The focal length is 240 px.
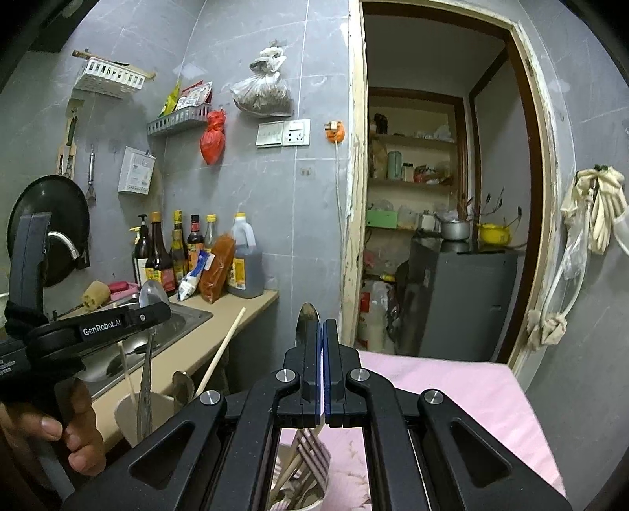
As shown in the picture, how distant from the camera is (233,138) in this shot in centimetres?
69.6

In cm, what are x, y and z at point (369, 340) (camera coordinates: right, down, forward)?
(38.5, 55.0, 167.1)

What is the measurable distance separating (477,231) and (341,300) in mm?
1059

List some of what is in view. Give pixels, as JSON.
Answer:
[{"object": "white cup", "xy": [129, 412]}]

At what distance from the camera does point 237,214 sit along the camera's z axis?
0.69m

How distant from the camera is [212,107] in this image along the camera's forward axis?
68.7 centimetres

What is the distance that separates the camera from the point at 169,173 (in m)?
0.78

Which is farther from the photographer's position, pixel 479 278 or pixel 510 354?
pixel 479 278

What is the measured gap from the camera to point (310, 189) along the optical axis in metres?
0.68

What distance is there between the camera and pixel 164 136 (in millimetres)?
739

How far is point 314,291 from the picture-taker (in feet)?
2.46

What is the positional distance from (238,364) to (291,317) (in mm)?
344

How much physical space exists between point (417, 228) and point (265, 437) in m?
1.93

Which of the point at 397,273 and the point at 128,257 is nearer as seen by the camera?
the point at 128,257

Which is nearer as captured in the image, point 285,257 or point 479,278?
point 285,257

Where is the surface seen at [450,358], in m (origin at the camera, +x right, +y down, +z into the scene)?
(0.710, 0.495, 1.071)

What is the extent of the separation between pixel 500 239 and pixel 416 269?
0.53 m

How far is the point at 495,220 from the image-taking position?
1200mm
